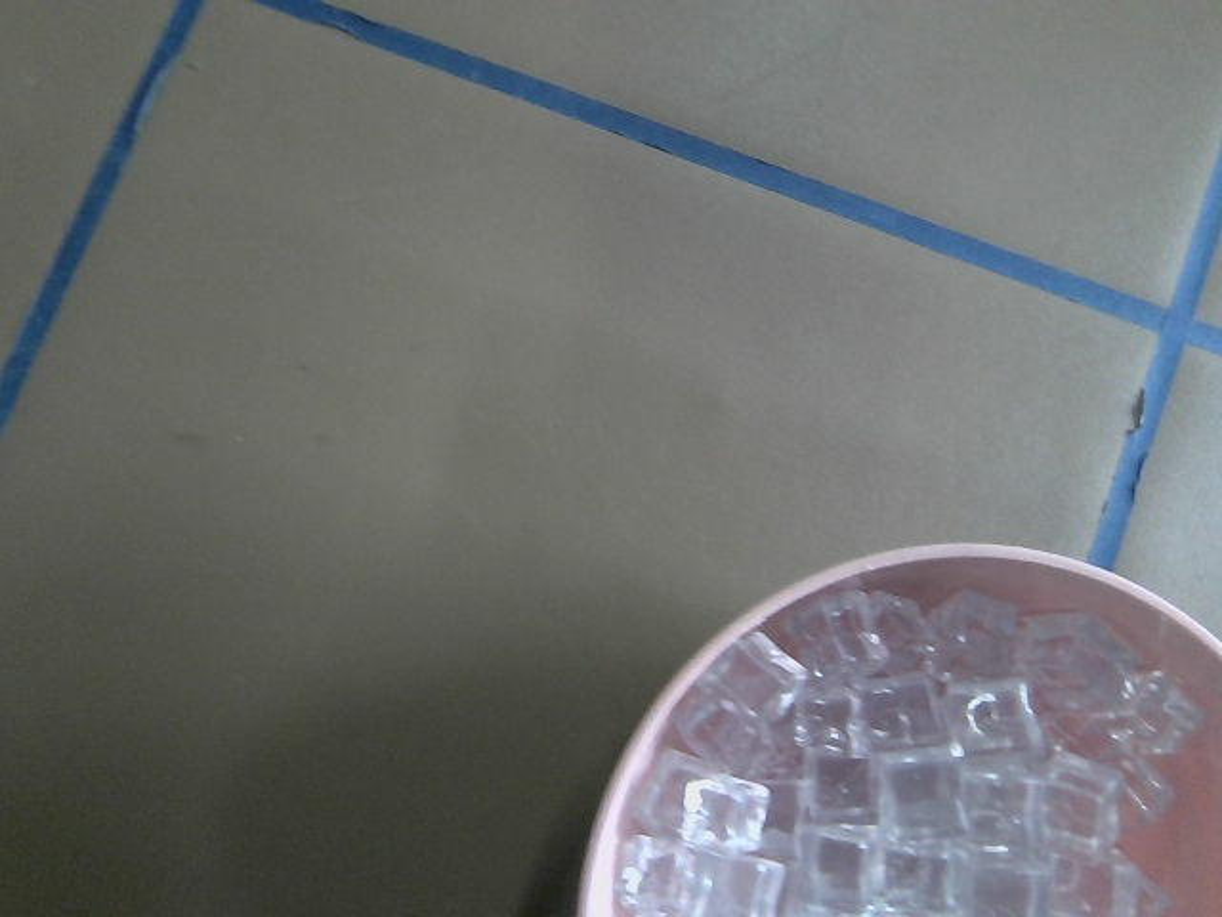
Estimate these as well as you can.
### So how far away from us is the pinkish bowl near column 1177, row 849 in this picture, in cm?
27.8 cm.

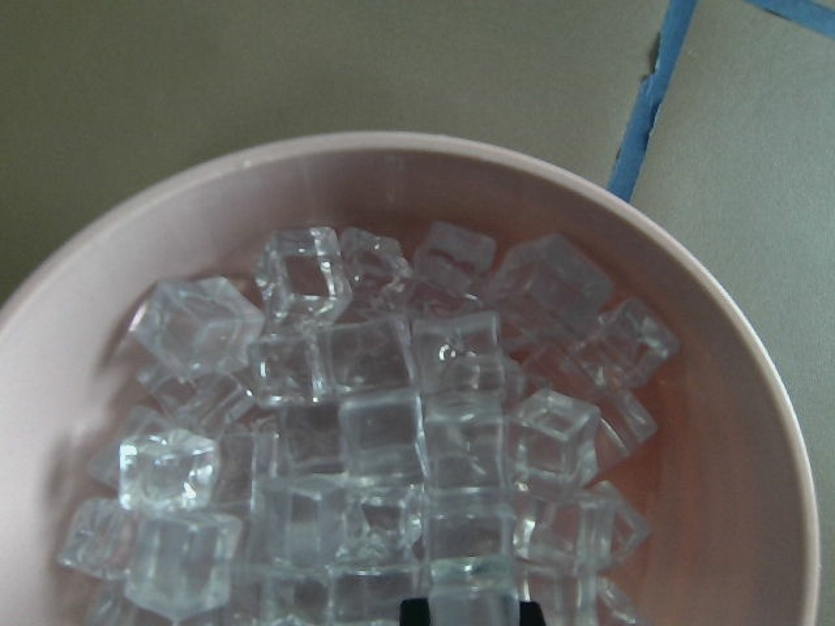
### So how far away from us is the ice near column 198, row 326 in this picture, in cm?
16.1 cm.

